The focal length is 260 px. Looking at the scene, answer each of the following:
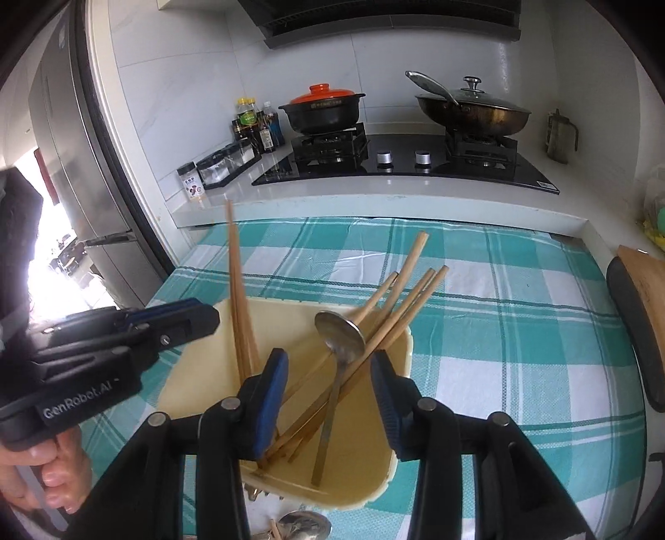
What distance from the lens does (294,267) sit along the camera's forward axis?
1.376ft

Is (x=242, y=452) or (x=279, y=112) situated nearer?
(x=242, y=452)

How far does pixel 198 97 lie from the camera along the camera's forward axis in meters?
0.599

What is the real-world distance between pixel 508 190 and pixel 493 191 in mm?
42

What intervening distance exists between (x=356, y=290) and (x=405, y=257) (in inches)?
4.00

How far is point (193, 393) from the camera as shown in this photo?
0.551 ft

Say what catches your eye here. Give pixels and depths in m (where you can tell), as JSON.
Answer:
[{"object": "cream utensil holder", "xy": [199, 386], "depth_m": 0.175}, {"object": "metal spoon", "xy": [338, 332], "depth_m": 0.163}, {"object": "fridge", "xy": [75, 175]}]

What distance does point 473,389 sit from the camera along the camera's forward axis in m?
0.223

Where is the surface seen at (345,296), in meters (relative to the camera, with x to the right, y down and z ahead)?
(0.025, 0.013, 0.353)

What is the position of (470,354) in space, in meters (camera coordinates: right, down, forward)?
(0.163, 0.077, 0.251)

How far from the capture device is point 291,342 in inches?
7.98

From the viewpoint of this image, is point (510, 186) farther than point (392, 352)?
Yes

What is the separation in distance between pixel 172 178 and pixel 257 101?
1.740 feet

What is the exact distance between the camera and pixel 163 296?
0.441 metres

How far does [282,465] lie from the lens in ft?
0.642

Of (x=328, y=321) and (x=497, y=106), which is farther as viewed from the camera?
(x=497, y=106)

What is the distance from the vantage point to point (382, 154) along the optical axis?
0.502 m

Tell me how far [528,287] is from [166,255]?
34.33 inches
